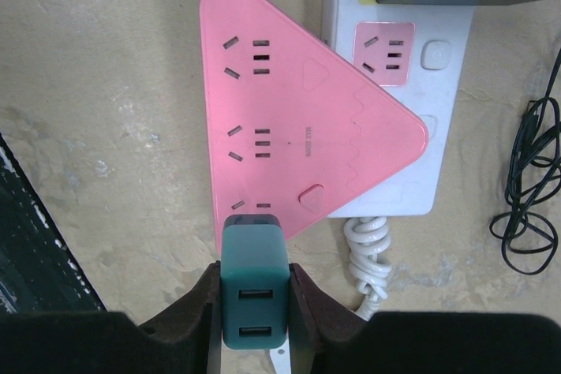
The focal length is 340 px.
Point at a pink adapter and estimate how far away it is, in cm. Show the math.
Pixel: (315, 136)
Opposite edges: (207, 126), (408, 111)
Size in pixels = sqrt((408 - 207)**2 + (126 - 111)**2) = 202 px
Physical size ~ 10.2 cm
Depth = focal length * physical size / size in pixels = 340 * 10.2 / 202 = 17.2 cm
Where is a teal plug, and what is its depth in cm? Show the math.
Pixel: (254, 256)
Opposite edges: (255, 215), (255, 349)
Size in pixels = 349 - 215 = 134 px
Physical size ~ 5.1 cm
Depth = focal length * physical size / size in pixels = 340 * 5.1 / 134 = 12.9 cm
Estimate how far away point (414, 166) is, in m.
0.218
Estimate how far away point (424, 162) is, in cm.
21.7
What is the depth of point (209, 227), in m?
0.263
